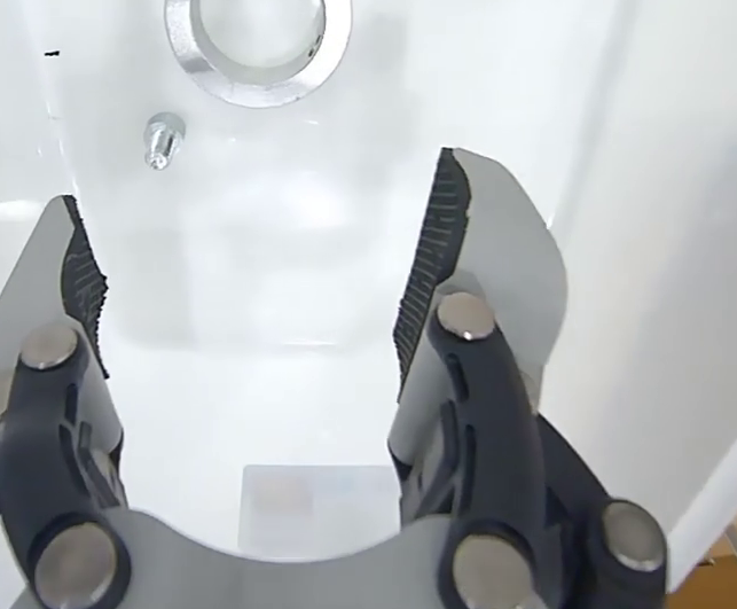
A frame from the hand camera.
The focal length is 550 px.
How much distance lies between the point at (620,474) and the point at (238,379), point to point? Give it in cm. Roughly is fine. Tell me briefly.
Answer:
The straight-line distance between the point at (620,474) and the point at (238,379) is 21 centimetres.
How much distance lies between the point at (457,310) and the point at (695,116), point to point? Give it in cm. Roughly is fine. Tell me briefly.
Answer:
The straight-line distance between the point at (457,310) and the point at (695,116) is 15 centimetres.
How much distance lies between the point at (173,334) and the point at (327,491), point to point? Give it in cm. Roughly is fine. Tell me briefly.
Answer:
The straight-line distance between the point at (173,334) and the point at (327,491) is 9 centimetres.
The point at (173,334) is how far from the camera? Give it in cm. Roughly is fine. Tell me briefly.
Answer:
The point at (173,334) has a depth from the camera of 23 centimetres.
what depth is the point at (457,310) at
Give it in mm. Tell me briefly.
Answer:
The distance between the lens and the point at (457,310) is 89 millimetres.
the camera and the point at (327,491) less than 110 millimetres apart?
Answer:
No
